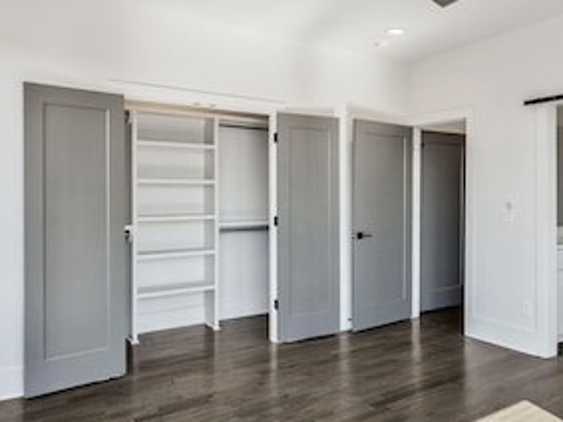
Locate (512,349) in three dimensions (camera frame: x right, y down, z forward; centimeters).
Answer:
(202, 121, 417)

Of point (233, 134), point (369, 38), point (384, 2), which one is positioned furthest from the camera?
point (233, 134)

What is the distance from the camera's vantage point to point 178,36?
4392 mm

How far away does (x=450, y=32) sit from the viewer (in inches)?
170

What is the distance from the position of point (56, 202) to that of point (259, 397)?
1.92 meters

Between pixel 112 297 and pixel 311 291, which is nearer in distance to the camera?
pixel 112 297

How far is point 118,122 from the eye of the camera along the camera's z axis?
13.4 ft

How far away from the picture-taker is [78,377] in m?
4.03

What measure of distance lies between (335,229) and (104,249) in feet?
6.63

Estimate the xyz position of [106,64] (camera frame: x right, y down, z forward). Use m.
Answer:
(-1.23, -1.10, 4.19)

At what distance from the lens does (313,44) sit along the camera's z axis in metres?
4.93

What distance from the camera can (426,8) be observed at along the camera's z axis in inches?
148

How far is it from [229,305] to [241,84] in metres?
2.40

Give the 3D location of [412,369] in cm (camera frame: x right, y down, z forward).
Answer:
(104, 123, 388)

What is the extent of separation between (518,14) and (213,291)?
380cm

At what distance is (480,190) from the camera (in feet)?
14.8

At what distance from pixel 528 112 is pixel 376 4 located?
1.55 metres

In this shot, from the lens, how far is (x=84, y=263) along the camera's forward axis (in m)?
4.03

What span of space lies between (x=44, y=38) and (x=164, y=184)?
163 cm

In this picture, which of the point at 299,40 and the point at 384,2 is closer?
the point at 384,2

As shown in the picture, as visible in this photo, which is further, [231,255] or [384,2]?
[231,255]

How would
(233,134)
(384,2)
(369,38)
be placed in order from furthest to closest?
(233,134), (369,38), (384,2)

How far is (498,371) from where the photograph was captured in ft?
12.1
